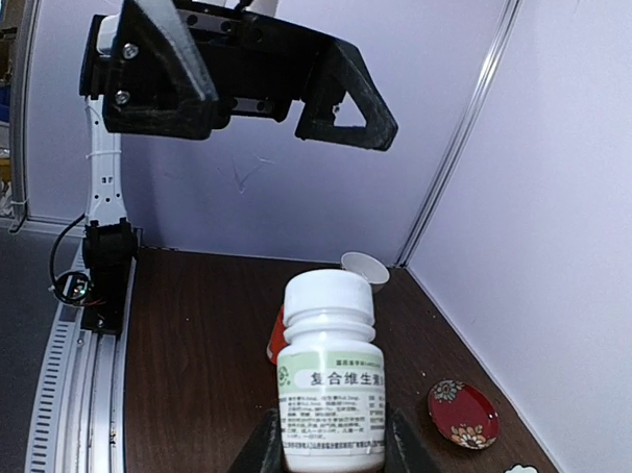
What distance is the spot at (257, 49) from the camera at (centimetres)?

About 16.9 centimetres from the camera.

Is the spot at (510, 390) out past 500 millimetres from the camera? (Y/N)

Y

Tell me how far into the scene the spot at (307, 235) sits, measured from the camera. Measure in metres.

0.896 metres.

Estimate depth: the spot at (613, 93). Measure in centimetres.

48.4 centimetres or so.

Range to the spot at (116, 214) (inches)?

It's roughly 18.6 inches from the lens.

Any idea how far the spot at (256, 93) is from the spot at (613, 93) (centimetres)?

Around 71.5 centimetres, point to point.

